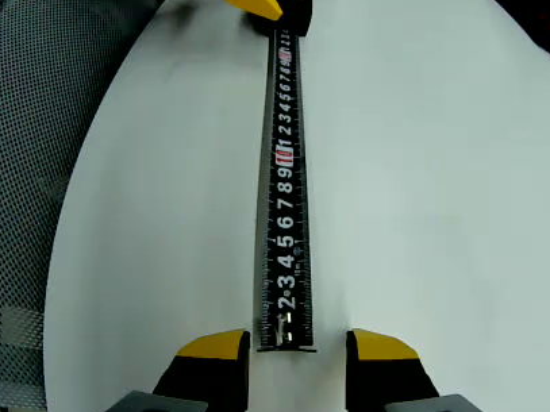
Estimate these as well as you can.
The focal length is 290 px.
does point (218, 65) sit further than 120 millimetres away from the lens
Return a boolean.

True

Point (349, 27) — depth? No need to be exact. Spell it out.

Two hundred twenty-one millimetres

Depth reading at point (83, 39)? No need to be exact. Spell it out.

One hundred ninety-nine millimetres

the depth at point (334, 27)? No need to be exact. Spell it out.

Two hundred twenty-one millimetres

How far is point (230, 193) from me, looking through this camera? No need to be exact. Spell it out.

One hundred sixty millimetres

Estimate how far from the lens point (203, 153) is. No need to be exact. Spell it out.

One hundred seventy-one millimetres

